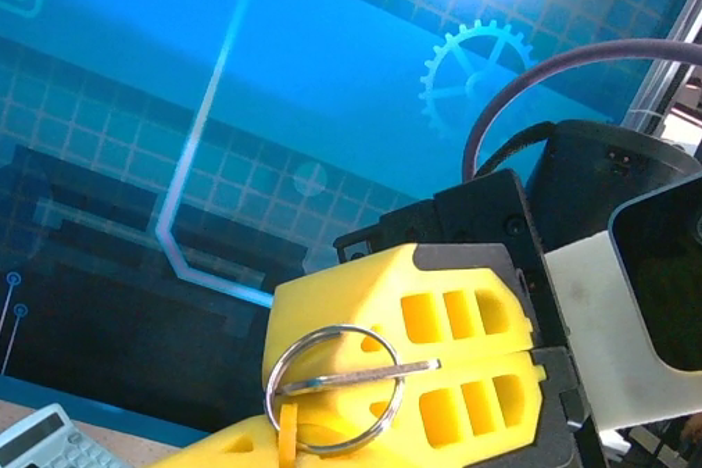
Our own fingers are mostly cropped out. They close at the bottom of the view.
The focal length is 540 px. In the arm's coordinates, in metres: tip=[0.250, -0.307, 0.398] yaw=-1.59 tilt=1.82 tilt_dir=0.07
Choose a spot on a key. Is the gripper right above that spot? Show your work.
Key: pixel (371, 375)
Spot straight below the gripper: (287, 451)
Error right in the image ≈ 0.007 m
Error up in the image ≈ -0.003 m
Image right, in the arm's axes = (cos(yaw), sin(yaw)) = (cos(-1.59), sin(-1.59)) = (-0.019, -1.000)
Image up, in the arm's axes = (-sin(yaw), cos(yaw)) = (1.000, -0.019)
Move = error right * image right + error up * image up = 0.007 * (-0.019, -1.000) + (-0.003) * (1.000, -0.019) = (-0.003, -0.007) m
Target = tip + move = (0.250, -0.307) + (-0.003, -0.007) = (0.247, -0.314) m
Distance to move = sqrt((-0.003)^2 + (-0.007)^2) = 0.008 m
Lined up (within 0.02 m)? 0.008 < 0.02, so yes
